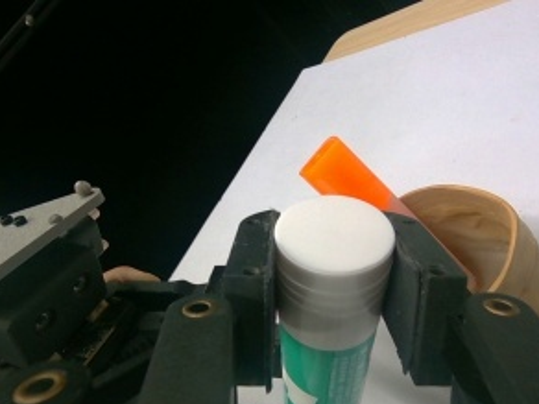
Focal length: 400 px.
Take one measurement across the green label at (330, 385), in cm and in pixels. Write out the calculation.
Actual span ≈ 2.4 cm
Edges: (284, 382), (363, 388)
Span in pixels = √((363 - 284)² + (388 - 382)²) = 79 px
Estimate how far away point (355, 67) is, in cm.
50.1
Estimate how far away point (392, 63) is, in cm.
44.3
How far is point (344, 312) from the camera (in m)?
0.087
